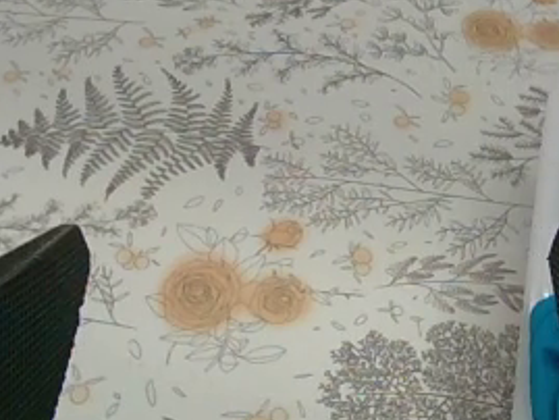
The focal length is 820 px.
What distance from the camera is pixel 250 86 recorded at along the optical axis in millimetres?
515

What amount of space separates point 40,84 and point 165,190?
118mm

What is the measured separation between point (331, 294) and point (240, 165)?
9.8 centimetres

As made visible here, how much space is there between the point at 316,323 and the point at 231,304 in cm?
4.6

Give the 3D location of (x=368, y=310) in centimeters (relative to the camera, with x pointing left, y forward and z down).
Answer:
(-4.7, 43.2, 5.2)

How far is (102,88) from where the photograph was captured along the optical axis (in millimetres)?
517

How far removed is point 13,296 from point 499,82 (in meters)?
0.443

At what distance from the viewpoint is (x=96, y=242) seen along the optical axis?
0.458 m

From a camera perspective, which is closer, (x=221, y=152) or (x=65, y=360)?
(x=65, y=360)

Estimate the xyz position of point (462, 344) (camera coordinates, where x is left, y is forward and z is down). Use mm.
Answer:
(-94, 420, 68)

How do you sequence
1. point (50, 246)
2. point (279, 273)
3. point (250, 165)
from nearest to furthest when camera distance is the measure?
1. point (50, 246)
2. point (279, 273)
3. point (250, 165)

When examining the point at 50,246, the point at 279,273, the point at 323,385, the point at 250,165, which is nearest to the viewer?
the point at 50,246

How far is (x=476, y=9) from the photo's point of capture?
1.795ft

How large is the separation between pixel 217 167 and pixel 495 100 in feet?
0.587

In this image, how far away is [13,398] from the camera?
0.391ft

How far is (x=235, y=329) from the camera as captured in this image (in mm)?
429

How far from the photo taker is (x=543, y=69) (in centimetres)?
51.7

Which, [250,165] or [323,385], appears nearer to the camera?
[323,385]

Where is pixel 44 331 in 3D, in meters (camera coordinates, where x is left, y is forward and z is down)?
(0.036, 0.130, 0.019)

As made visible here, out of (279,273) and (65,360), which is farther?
(279,273)

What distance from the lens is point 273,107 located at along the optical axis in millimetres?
506

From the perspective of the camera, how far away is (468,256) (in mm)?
446

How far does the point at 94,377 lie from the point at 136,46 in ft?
0.733
